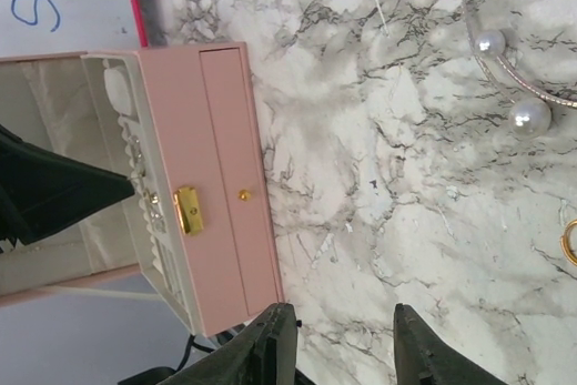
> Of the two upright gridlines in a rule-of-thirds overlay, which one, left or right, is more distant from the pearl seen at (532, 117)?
left
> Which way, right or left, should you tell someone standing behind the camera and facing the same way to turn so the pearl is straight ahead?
right
